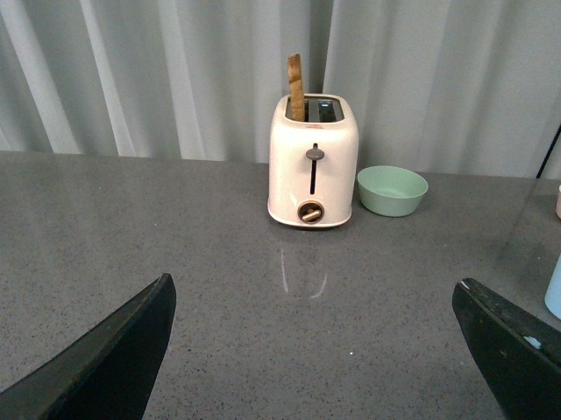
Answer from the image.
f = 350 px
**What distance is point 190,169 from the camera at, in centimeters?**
around 75.9 centimeters

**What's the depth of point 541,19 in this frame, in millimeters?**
around 578 millimeters

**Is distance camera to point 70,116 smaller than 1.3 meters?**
yes

